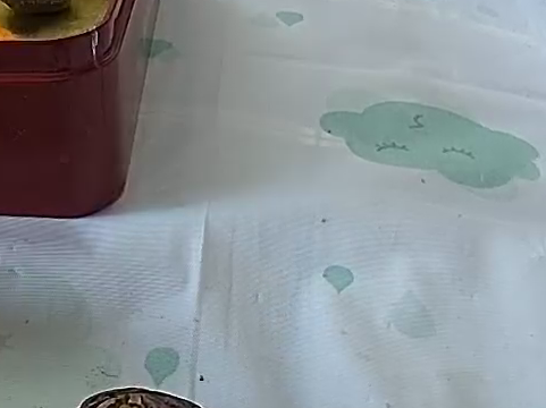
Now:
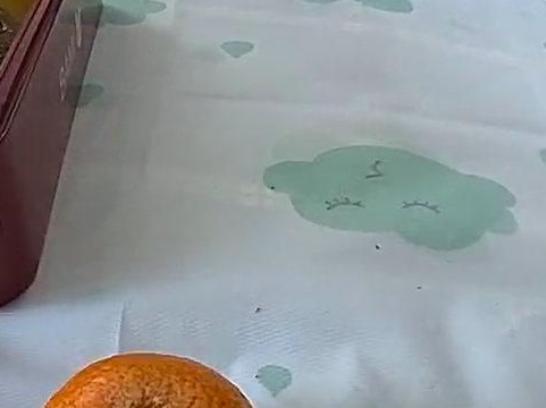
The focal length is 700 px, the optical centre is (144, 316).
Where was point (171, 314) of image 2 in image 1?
[246, 224]
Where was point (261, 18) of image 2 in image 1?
out of view
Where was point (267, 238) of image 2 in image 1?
[325, 169]
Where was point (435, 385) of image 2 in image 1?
[475, 293]
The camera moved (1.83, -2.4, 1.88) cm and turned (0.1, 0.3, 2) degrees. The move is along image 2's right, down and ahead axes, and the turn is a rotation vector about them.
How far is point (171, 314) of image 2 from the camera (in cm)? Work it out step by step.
Same point in image 1: (246, 224)
Lens distortion: small
With the camera's turn undone = (246, 224) rotated by (-0.1, -0.3, -2) degrees = (239, 222)
Disparity in y = 222 - 314 = -92 px
Pixels from centre = 222 - 316 = -94 px
Depth = (focal length * move down - pixels from centre * move ahead) / disparity = (700 * (-2.4) - (-94) * 1.88) / (-92) = (-1680 - (-176.72)) / (-92) = -1503.28 / (-92) = 16.3 cm
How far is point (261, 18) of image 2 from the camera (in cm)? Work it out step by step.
Same point in image 1: out of view, so can't triangulate
Estimated depth: about 25.4 cm
